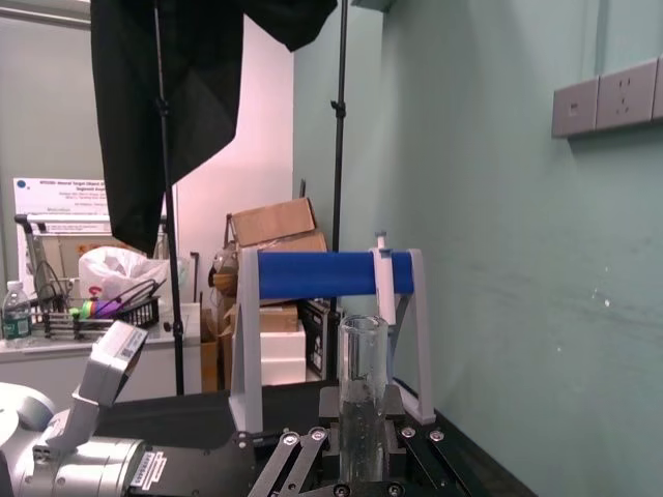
What distance separates point 160,320 from the test tube seen at 364,399, in m?
1.30 meters.
What distance separates point 460,191 from point 275,201, in m?
1.81 meters.
What distance separates point 47,186 from point 230,326, in m?
1.58 meters.
What distance separates point 223,186 from point 92,187, in m?
0.79 meters.
Give me the range from the camera to the test tube seen at 364,399. Answer in m.
0.15 meters.
Camera-to-point 160,320 range, in m?
1.30 meters.
closest to cam between point 230,326 and point 275,201?
Point 230,326.
depth from camera for point 92,187
Answer in m.
2.49 meters.
